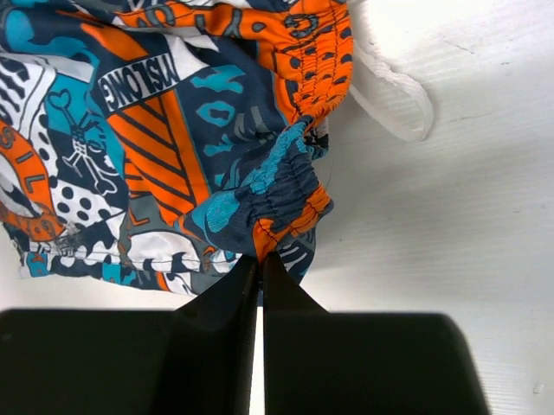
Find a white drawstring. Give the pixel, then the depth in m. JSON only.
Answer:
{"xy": [419, 93], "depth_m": 0.172}

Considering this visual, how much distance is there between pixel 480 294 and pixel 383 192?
0.090 metres

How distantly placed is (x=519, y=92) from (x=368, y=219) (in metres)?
0.102

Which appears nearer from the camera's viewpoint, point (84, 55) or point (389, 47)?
point (389, 47)

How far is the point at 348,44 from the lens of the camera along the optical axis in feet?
0.523

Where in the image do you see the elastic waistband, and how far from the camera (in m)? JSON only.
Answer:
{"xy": [286, 186], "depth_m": 0.136}

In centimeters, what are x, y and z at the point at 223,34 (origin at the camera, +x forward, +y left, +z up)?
(17.9, 2.8, 9.5)

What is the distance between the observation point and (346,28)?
159mm

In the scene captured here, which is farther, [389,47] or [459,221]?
[459,221]

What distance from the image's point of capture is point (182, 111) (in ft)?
0.666

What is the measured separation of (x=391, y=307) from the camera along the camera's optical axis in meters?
0.243

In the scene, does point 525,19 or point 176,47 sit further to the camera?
point 176,47

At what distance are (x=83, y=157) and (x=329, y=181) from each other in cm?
17.7

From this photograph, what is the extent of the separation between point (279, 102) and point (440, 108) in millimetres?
84

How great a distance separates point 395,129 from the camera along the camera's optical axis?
185 mm

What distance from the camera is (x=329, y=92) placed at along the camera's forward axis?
16.3cm

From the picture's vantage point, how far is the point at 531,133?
16.2cm

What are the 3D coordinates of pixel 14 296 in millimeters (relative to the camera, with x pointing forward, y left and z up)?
(496, 390, -125)

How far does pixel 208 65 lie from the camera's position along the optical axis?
0.620ft
